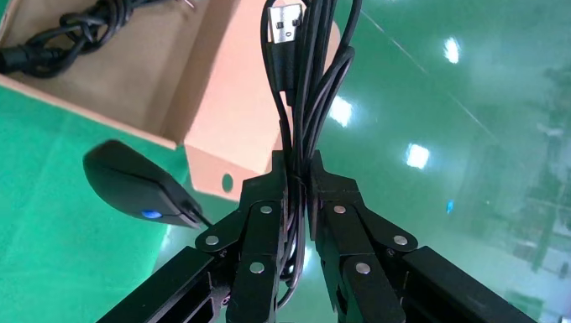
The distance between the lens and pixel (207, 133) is 42.2 centimetres.
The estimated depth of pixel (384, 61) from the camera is 67.8 centimetres.
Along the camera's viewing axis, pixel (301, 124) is 13.6 centimetres out.
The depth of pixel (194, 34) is 43.3 centimetres.
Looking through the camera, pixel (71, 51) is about 34.1 centimetres away.
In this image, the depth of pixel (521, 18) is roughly 104.9 centimetres.
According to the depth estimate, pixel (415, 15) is 71.6 centimetres from the camera.
